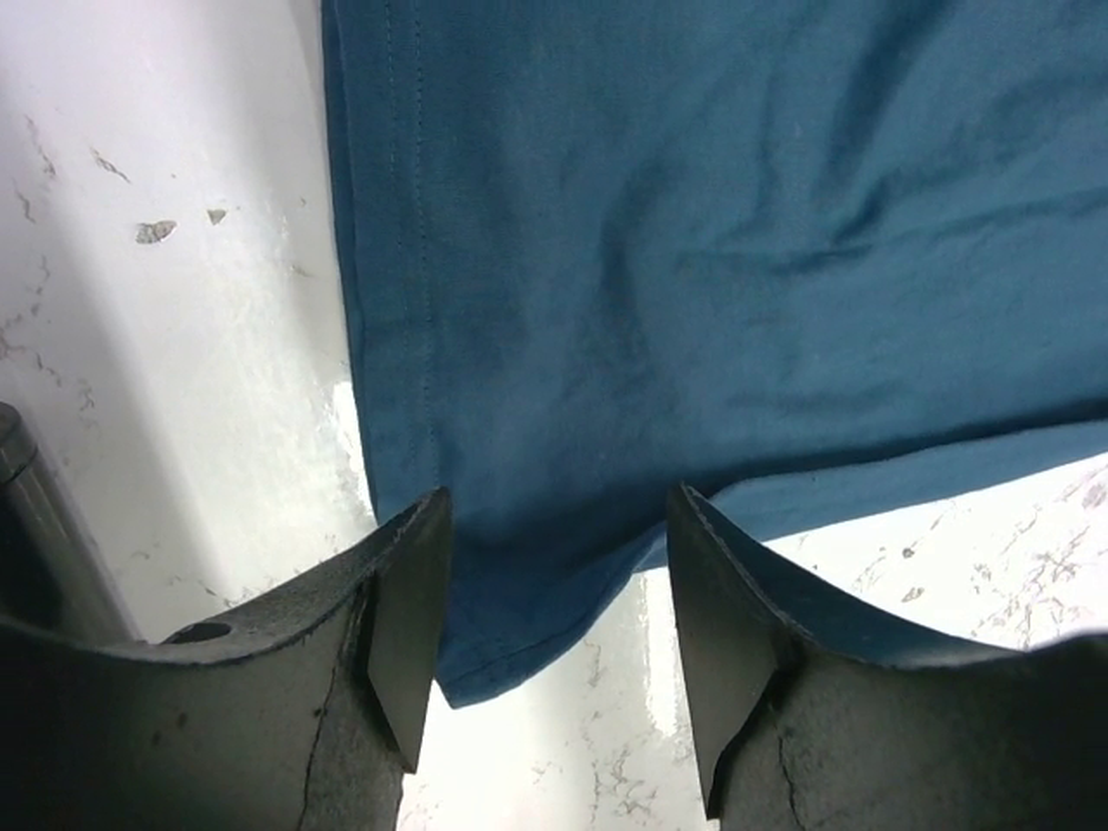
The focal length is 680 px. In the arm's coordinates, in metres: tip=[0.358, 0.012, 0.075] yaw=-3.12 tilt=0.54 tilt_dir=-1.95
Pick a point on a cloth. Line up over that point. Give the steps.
Cloth: pixel (767, 255)
Where the gripper would land: (511, 403)
Gap right in the picture ≈ 0.081 m
Gap up in the picture ≈ 0.041 m
Picture right, in the arm's axes = (cos(yaw), sin(yaw)) = (cos(-3.12), sin(-3.12)) = (-1.000, -0.022)
Picture up, in the arm's axes = (-sin(yaw), cos(yaw)) = (0.022, -1.000)
Move = gap right * picture right + gap up * picture up = 0.081 * (-1.000, -0.022) + 0.041 * (0.022, -1.000) = (-0.080, -0.043) m
Goal = tip + move = (0.358, 0.012) + (-0.080, -0.043) = (0.278, -0.031) m
Length of the move = sqrt((-0.080)^2 + (-0.043)^2) = 0.091 m
Lined up before moving (within 0.02 m)? 0.091 >= 0.02, so no
